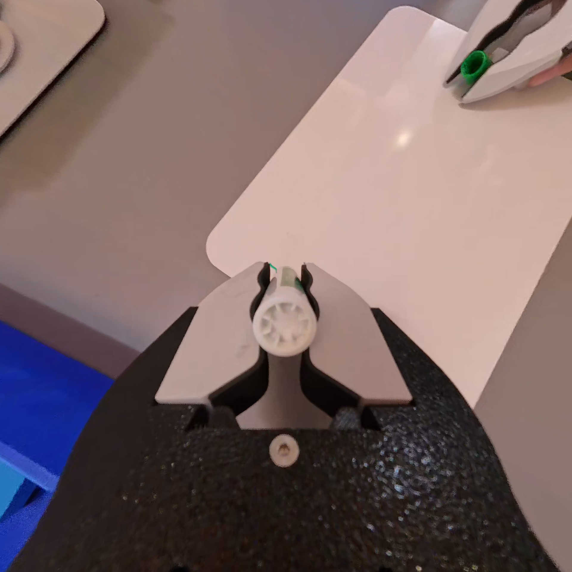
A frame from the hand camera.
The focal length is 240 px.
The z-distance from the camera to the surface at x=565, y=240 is 19.0 cm.
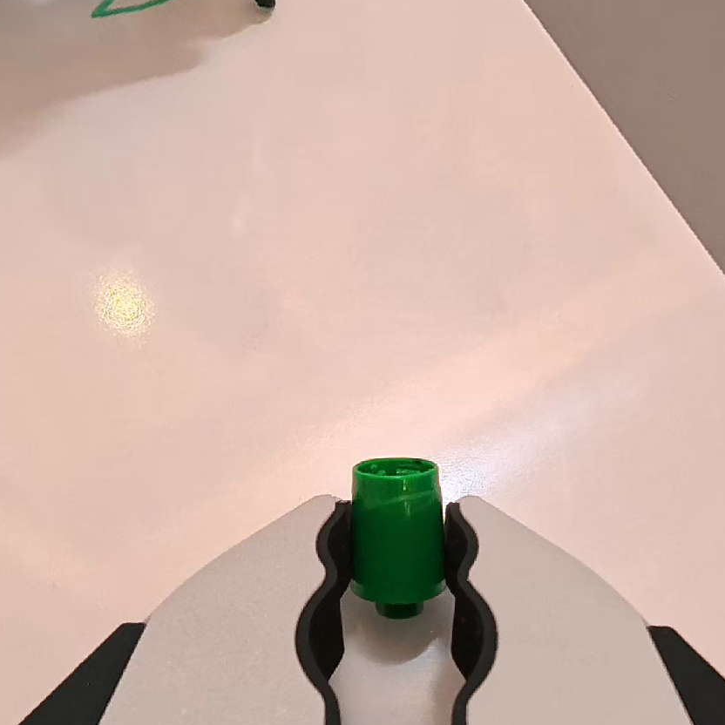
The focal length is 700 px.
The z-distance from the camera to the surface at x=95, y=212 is 19.3 cm.
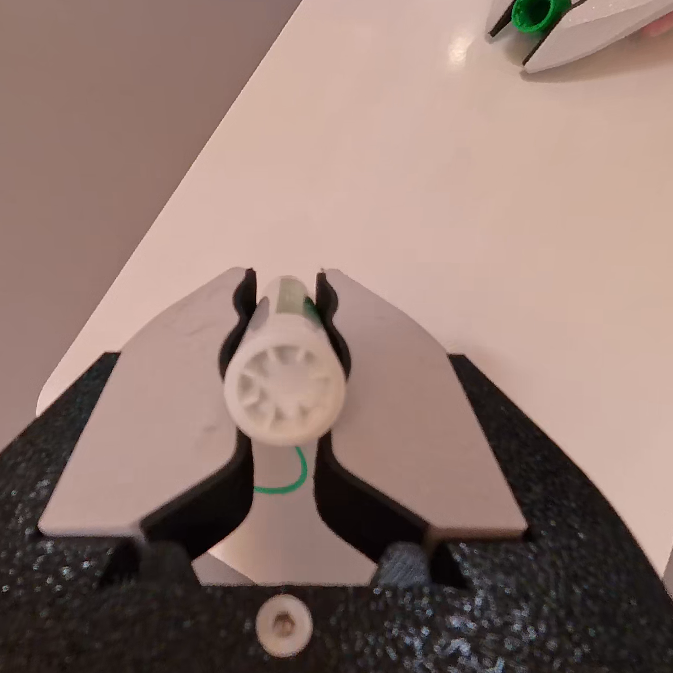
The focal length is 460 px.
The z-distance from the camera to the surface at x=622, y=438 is 18.9 cm.
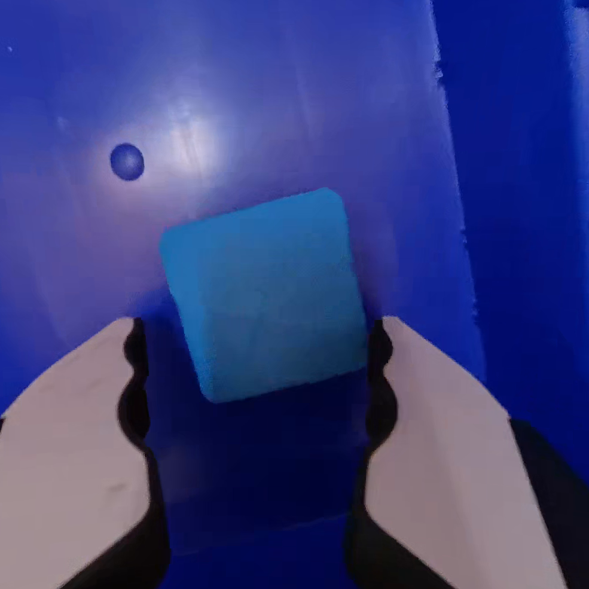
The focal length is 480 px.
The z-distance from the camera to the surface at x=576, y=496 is 7.5 cm.
